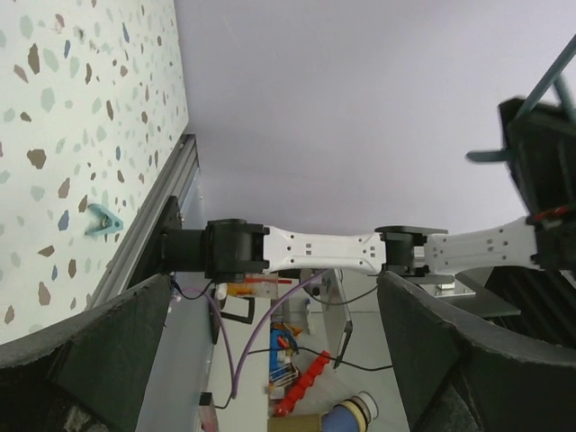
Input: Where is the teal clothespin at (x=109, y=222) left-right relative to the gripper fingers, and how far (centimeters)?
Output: Left by 17.5 cm.
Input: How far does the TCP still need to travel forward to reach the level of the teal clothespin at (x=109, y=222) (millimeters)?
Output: 150 mm.
